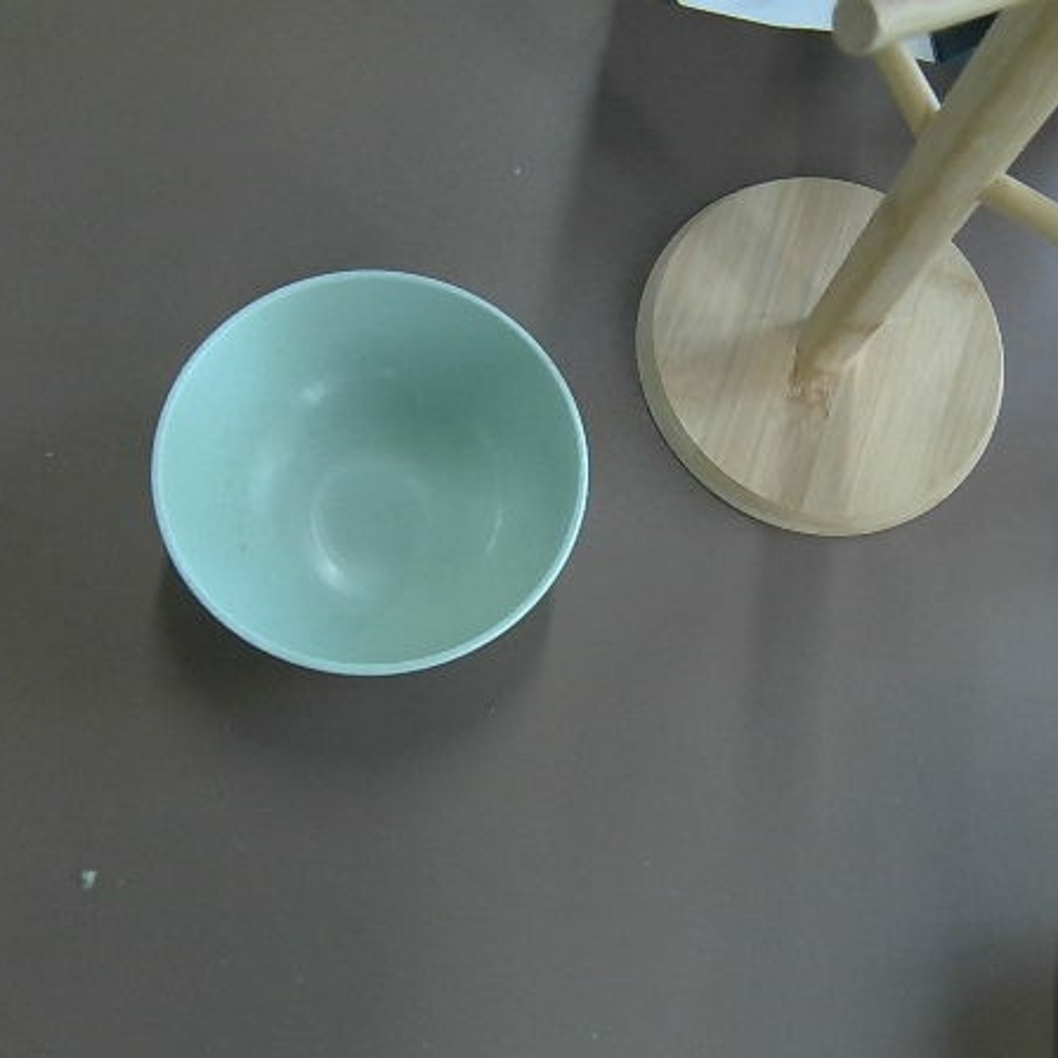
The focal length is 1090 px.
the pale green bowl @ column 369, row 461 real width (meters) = 0.133
